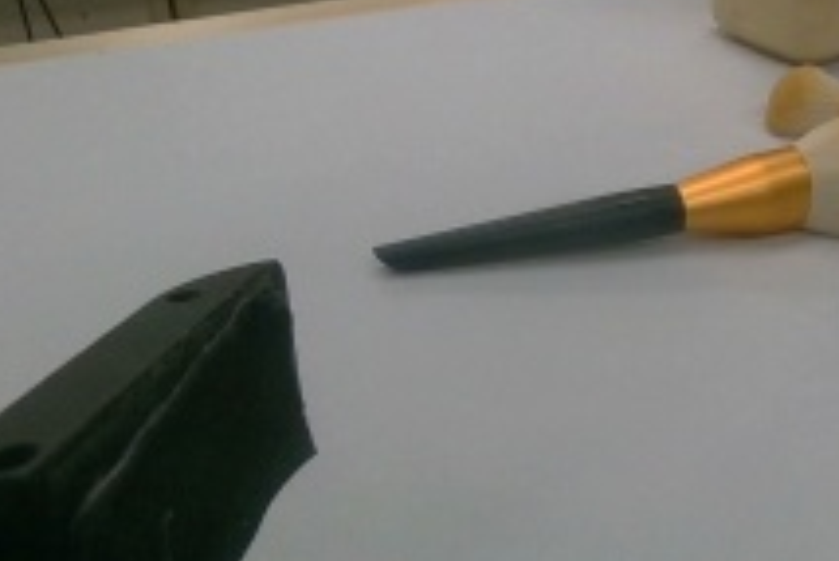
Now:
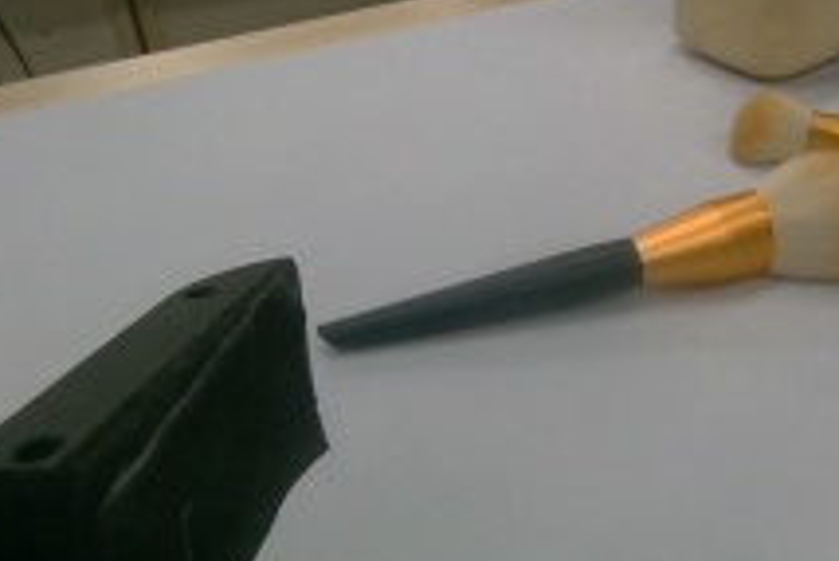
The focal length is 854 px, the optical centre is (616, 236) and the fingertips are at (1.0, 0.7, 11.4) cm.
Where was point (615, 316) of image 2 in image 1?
[655, 257]
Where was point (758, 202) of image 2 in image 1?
[798, 157]
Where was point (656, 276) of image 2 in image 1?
[697, 221]
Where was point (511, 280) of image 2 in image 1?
[557, 217]
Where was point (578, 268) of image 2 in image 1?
[622, 209]
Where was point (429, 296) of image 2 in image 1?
[476, 227]
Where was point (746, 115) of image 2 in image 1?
[783, 89]
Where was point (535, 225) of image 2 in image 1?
[577, 176]
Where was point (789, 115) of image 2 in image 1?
[826, 89]
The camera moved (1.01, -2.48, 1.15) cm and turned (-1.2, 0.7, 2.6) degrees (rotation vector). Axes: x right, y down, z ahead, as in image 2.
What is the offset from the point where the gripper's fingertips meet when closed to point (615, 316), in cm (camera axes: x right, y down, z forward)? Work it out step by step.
In image 1: (655, 257)
Lens distortion: small
With the camera's turn undone = (655, 257) rotated by (1.2, -0.7, -2.6) degrees = (645, 238)
Disparity in y = 238 - 316 = -78 px
Pixels from centre = 238 - 236 = 2 px
Depth = (focal length · move down - pixels from centre · move ahead) / disparity = (854 · (-2.48) - 2 · 1.15) / (-78) = (-2117.92 - 2.3) / (-78) = -2120.22 / (-78) = 27.2 cm
Right of the camera = (x - centre x) · depth / focal length = (615 - 616) · 27.2 / 854 = 0.0 cm
Down from the camera = (y - centre y) · depth / focal length = (316 - 236) · 27.2 / 854 = 2.5 cm
From the fingertips = (right, down, depth) - fingertips = (0.0, 2.5, 27.2) - (1.0, 0.7, 11.4) = (-1.0, 1.8, 15.8) cm
Between the fingers? no
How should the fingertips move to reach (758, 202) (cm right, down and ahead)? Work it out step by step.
In image 1: (798, 157)
Lens distortion: small
With the camera's turn undone = (798, 157) rotated by (1.2, -0.7, -2.6) degrees = (783, 131)
Disparity in y = 131 - 202 = -71 px
Pixels from centre = 131 - 236 = -105 px
Depth = (focal length · move down - pixels from centre · move ahead) / disparity = (854 · (-2.48) - (-105) · 1.15) / (-71) = (-2117.92 - (-120.75)) / (-71) = -1997.17 / (-71) = 28.1 cm
Right of the camera = (x - centre x) · depth / focal length = (758 - 616) · 28.1 / 854 = 4.7 cm
Down from the camera = (y - centre y) · depth / focal length = (202 - 236) · 28.1 / 854 = -1.1 cm
From the fingertips = (right, down, depth) - fingertips = (4.7, -1.1, 28.1) - (1.0, 0.7, 11.4) = (3.7, -1.8, 16.7) cm
Between the fingers? no
